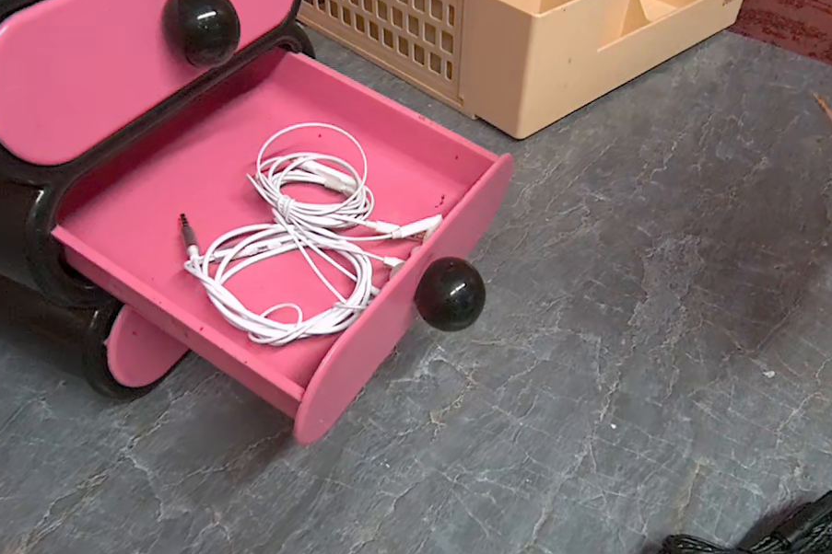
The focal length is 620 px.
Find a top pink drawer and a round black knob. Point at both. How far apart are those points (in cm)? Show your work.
Top pink drawer: pixel (79, 65), depth ≈ 22.7 cm
Round black knob: pixel (202, 27), depth ≈ 24.8 cm
Difference in the image plane ≈ 4.4 cm
Depth difference = 24.8 - 22.7 = 2.1 cm
Total distance = √(difference in the image plane² + depth difference²) = √(4.4² + 2.1²) = 4.9 cm
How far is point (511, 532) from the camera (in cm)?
27.1
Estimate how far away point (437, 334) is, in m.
0.35
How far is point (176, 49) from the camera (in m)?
0.26
